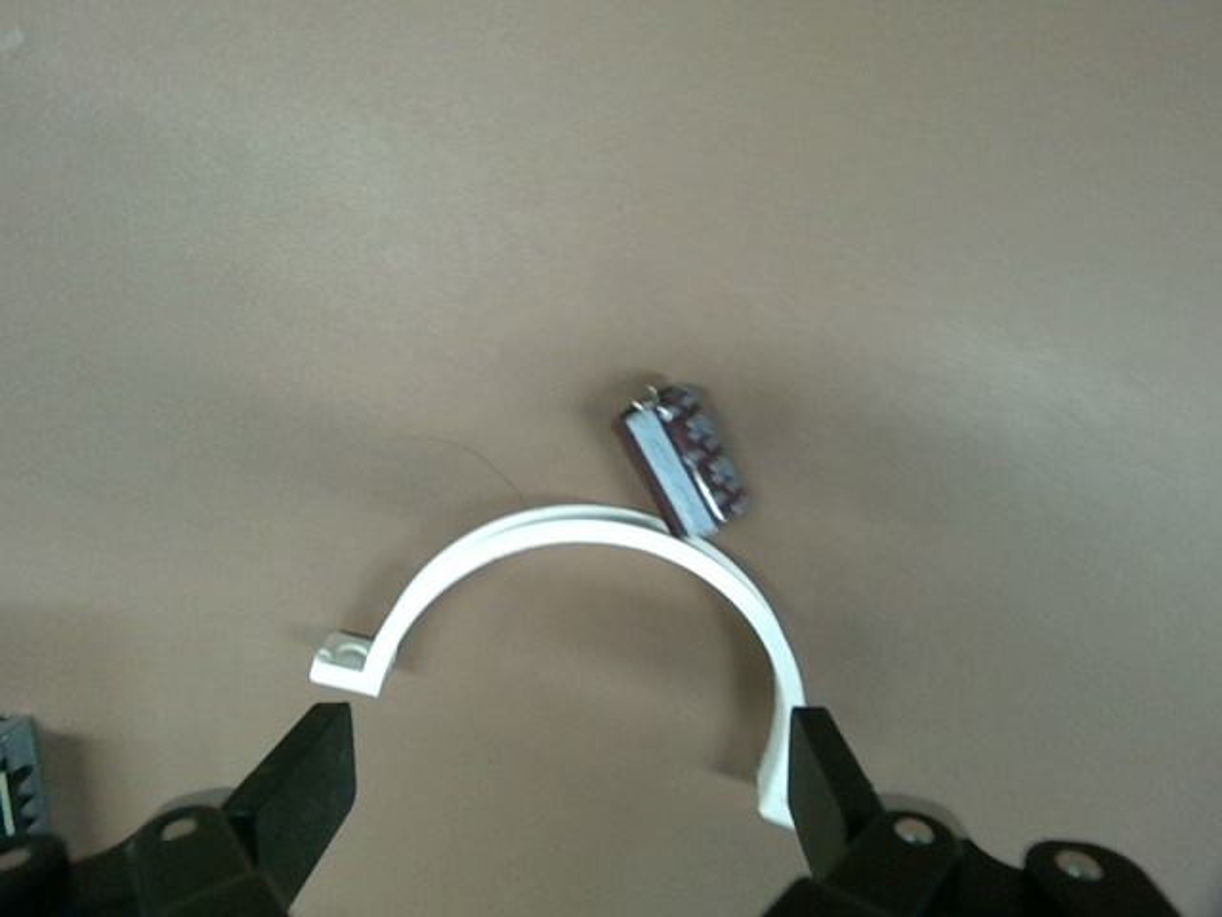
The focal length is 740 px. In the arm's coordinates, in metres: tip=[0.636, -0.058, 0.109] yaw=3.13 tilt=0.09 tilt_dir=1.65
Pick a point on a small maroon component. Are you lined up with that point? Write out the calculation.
Small maroon component: pixel (676, 459)
Going straight down, the gripper lands at: (587, 576)
Error right in the image ≈ 0.031 m
Error up in the image ≈ 0.049 m
Image right, in the arm's axes = (cos(yaw), sin(yaw)) = (cos(3.13), sin(3.13)) = (-1.000, 0.012)
Image up, in the arm's axes = (-sin(yaw), cos(yaw)) = (-0.012, -1.000)
Move = error right × image right + error up × image up = 0.031 × (-1.000, 0.012) + 0.049 × (-0.012, -1.000) = (-0.032, -0.049) m
Goal = tip + move = (0.636, -0.058) + (-0.032, -0.049) = (0.604, -0.107) m
Distance to move = √((-0.032)² + (-0.049)²) = 0.059 m
Lined up (within 0.02 m)? 0.059 ≥ 0.02, so no
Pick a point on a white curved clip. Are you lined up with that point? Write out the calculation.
White curved clip: pixel (573, 535)
Going straight down, the gripper lands at: (587, 576)
Error right in the image ≈ -0.003 m
Error up in the image ≈ 0.023 m
Image right, in the arm's axes = (cos(yaw), sin(yaw)) = (cos(3.13), sin(3.13)) = (-1.000, 0.012)
Image up, in the arm's axes = (-sin(yaw), cos(yaw)) = (-0.012, -1.000)
Move = error right × image right + error up × image up = -0.003 × (-1.000, 0.012) + 0.023 × (-0.012, -1.000) = (0.003, -0.023) m
Goal = tip + move = (0.636, -0.058) + (0.003, -0.023) = (0.639, -0.081) m
Distance to move = √(0.003² + (-0.023)²) = 0.023 m
Lined up (within 0.02 m)? 0.023 ≥ 0.02, so no
